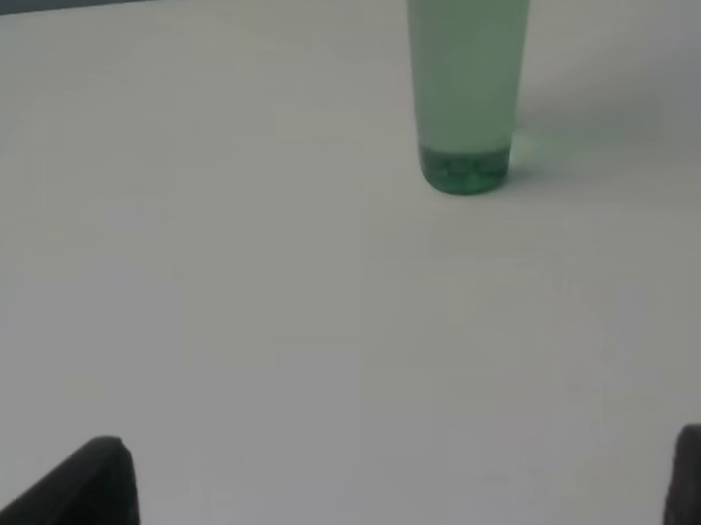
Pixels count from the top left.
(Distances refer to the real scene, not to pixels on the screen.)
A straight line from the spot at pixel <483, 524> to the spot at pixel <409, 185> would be 208 millimetres long.
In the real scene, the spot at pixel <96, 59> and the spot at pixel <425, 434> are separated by 354 millimetres, point to point.
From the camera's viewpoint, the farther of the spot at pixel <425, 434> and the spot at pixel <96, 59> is the spot at pixel <96, 59>.
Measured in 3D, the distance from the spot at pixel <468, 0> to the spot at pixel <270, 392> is 210 millimetres.
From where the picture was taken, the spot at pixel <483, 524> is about 358 millimetres away.
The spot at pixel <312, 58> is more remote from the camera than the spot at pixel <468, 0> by 181 millimetres.
